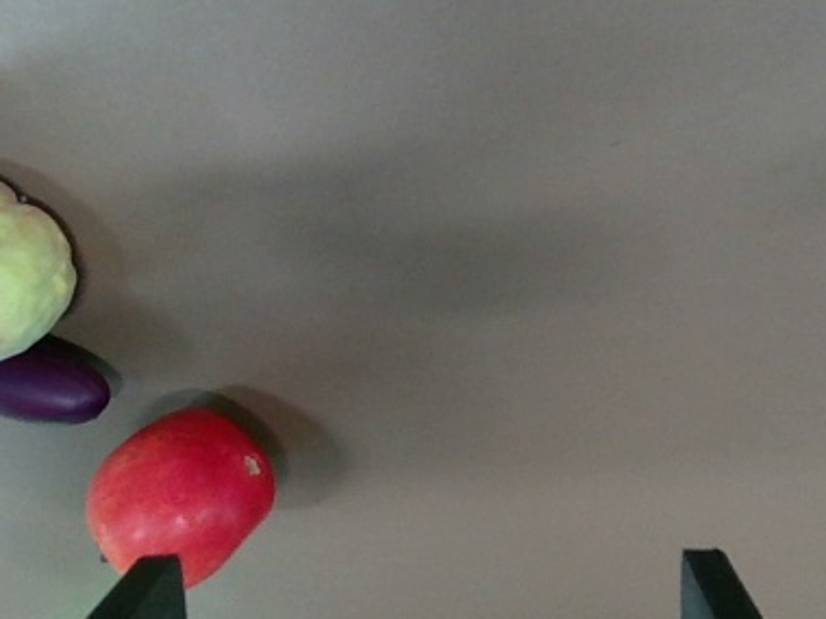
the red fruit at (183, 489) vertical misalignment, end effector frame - down by 5.7 cm
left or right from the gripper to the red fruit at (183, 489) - left
